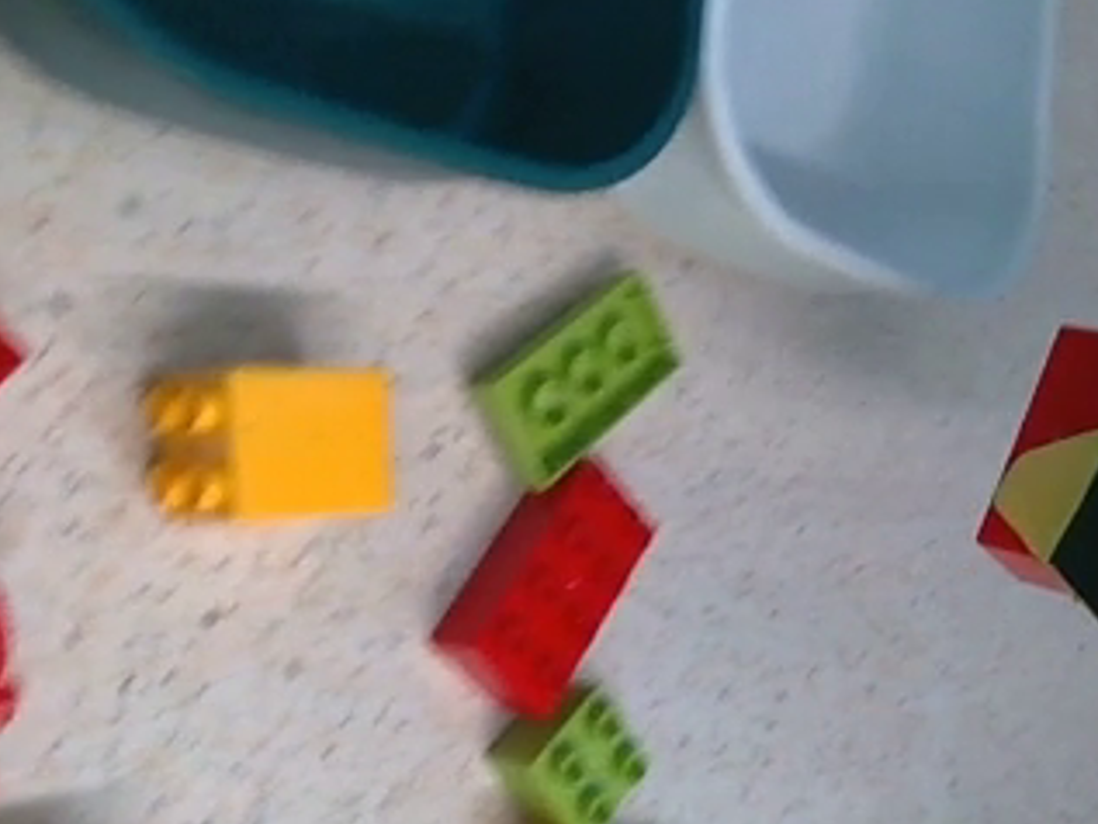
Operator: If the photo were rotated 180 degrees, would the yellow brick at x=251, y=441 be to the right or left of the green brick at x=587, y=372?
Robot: right
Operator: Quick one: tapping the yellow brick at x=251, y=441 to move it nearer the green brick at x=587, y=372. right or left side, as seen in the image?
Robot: left
